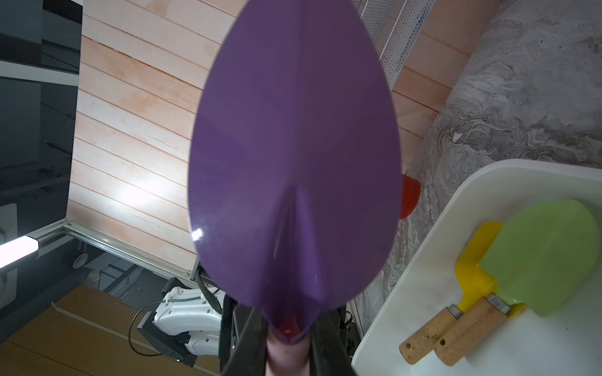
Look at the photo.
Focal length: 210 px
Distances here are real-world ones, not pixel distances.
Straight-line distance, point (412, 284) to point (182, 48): 69.4 cm.
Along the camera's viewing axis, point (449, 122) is 42.9 cm out.
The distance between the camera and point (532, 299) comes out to 20.1 cm.
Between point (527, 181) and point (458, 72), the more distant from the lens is point (458, 72).
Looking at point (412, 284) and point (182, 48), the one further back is point (182, 48).
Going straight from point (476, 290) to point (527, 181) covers 11.5 cm.
